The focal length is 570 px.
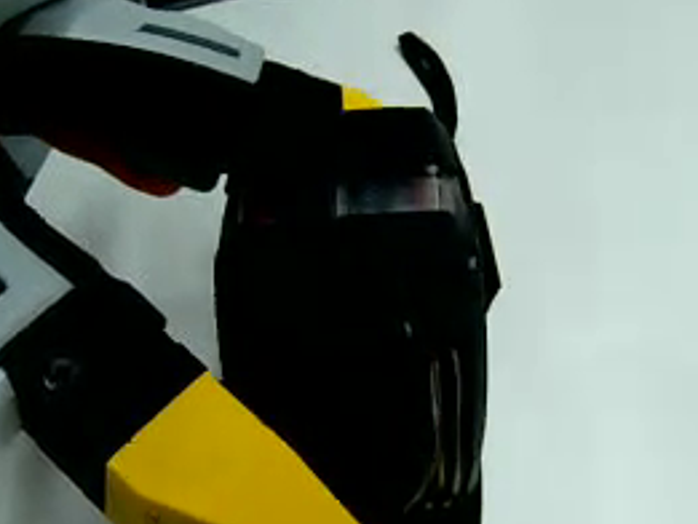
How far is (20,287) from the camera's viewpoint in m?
0.082

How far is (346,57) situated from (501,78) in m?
0.099

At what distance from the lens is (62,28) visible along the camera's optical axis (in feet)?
0.437

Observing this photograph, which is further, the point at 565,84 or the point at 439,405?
the point at 565,84

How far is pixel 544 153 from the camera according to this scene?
8.99 inches

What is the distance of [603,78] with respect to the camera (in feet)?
0.881

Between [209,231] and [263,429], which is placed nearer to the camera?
[263,429]

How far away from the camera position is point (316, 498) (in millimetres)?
81

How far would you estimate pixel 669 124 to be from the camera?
0.768ft

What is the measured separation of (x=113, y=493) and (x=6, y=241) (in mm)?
47

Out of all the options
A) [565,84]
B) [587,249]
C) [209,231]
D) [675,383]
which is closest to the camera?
[675,383]

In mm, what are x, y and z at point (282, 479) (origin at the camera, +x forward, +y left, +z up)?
(80, 10, -32)

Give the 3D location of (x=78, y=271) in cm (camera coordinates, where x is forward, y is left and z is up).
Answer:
(8.9, 4.6, -0.1)

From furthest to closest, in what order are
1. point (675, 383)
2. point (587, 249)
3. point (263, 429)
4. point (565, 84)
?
point (565, 84)
point (587, 249)
point (675, 383)
point (263, 429)

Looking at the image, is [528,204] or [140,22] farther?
[528,204]

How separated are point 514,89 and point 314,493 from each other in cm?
24.1

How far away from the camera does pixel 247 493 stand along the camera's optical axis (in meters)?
0.077

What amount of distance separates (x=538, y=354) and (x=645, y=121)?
0.486 ft

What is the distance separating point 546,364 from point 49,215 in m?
0.239

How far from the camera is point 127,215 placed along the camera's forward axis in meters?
0.247

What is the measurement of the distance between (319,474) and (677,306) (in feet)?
0.438

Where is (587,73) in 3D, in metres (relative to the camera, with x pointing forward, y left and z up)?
(0.274, -0.125, 0.104)

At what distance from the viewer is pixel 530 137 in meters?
0.237
